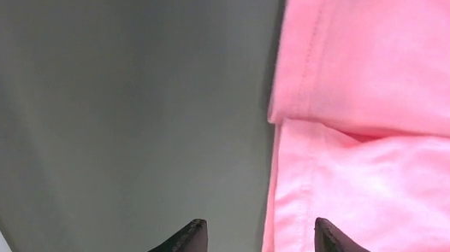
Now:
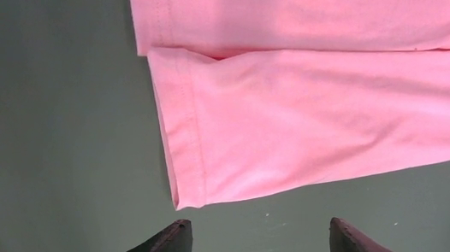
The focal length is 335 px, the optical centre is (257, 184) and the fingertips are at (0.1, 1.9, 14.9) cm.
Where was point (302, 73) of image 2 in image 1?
[443, 161]
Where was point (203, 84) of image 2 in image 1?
[328, 160]
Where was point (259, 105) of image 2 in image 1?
[383, 187]
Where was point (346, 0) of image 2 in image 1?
out of view
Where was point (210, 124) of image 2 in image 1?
[324, 199]
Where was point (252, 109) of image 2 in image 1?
[374, 190]
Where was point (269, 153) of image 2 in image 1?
[377, 234]
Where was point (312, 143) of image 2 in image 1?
[428, 232]
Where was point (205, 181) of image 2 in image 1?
out of view
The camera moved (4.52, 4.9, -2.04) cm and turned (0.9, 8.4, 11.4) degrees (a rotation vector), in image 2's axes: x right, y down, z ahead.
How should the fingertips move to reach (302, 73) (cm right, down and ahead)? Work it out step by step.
Match in image 1: (443, 161)
Lens distortion: small
Corrected for the turn = (443, 161) rotated by (-0.9, -8.4, -11.4) degrees = (376, 138)
Shift in x = 376 − 302 = 74 px
Pixels from centre = 376 − 257 = 119 px
Depth = (focal length × move right − pixels from centre × move ahead) ÷ shift = (335 × 4.52 − 119 × (-2.04)) ÷ 74 = (1514.2 − (-242.76)) ÷ 74 = 1756.96 ÷ 74 = 23.7 cm
Right of the camera = (x − centre x) × depth ÷ focal length = (302 − 257) × 23.7 ÷ 335 = 3.2 cm
Down from the camera = (y − centre y) × depth ÷ focal length = (73 − 184) × 23.7 ÷ 335 = -7.9 cm
From the fingertips = (right, down, depth) − fingertips = (3.2, -7.9, 23.7) − (0.1, 1.9, 14.9) = (3.1, -9.8, 8.8) cm
Between the fingers? no
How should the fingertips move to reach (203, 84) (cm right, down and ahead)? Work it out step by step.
Match in image 1: (328, 160)
Lens distortion: small
Corrected for the turn = (328, 160) rotated by (-0.9, -8.4, -11.4) degrees = (273, 157)
Shift in y = 157 − 84 = 73 px
Pixels from centre = 157 − 184 = -27 px
Depth = (focal length × move down − pixels from centre × move ahead) ÷ shift = (335 × 4.9 − (-27) × (-2.04)) ÷ 73 = (1641.5 − 55.08) ÷ 73 = 1586.42 ÷ 73 = 21.7 cm
Right of the camera = (x − centre x) × depth ÷ focal length = (203 − 257) × 21.7 ÷ 335 = -3.5 cm
Down from the camera = (y − centre y) × depth ÷ focal length = (84 − 184) × 21.7 ÷ 335 = -6.5 cm
From the fingertips = (right, down, depth) − fingertips = (-3.5, -6.5, 21.7) − (0.1, 1.9, 14.9) = (-3.6, -8.4, 6.8) cm
Between the fingers? no
